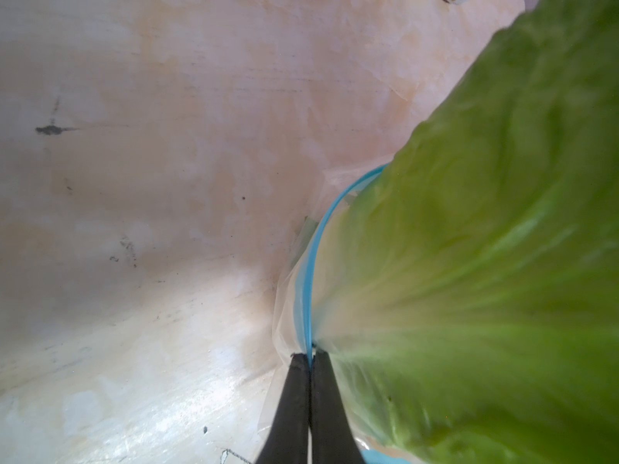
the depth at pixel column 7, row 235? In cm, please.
roughly 10.5 cm
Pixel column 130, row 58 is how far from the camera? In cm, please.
roughly 12.5 cm
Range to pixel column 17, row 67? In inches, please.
roughly 4.1 in
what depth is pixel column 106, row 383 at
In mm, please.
roughly 124 mm
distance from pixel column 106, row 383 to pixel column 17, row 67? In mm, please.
roughly 135 mm
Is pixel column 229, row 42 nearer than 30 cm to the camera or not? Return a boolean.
true
